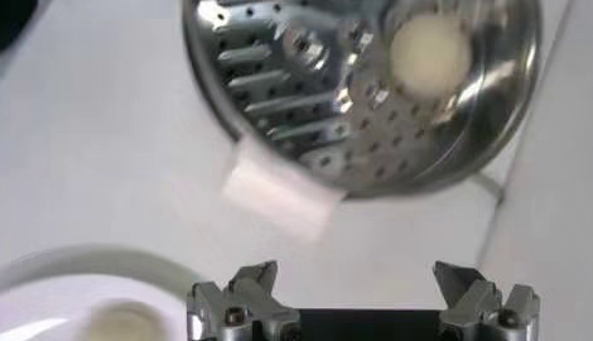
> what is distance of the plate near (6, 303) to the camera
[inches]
16.2
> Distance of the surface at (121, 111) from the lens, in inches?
18.6
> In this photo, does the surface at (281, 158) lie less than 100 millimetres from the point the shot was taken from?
No.
